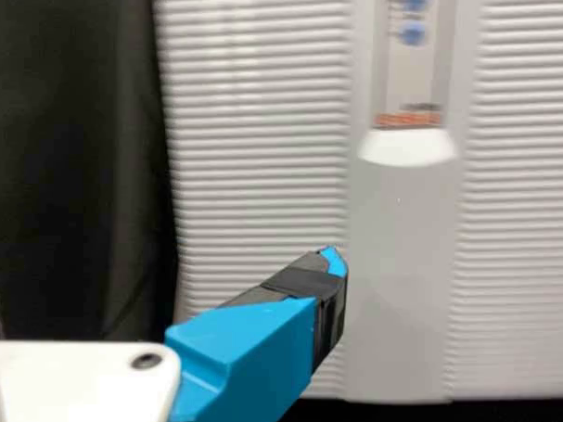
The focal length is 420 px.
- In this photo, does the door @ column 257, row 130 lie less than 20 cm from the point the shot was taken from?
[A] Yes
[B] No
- [B] No
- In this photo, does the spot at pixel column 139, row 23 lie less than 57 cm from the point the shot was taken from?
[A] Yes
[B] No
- [A] Yes
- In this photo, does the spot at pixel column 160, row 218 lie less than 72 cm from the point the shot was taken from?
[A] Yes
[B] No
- [A] Yes
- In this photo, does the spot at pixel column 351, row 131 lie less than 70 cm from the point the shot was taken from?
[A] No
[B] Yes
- [B] Yes
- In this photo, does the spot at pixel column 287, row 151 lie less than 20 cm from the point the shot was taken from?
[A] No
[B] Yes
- [A] No
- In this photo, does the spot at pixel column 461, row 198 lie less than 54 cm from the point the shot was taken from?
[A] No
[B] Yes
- [B] Yes
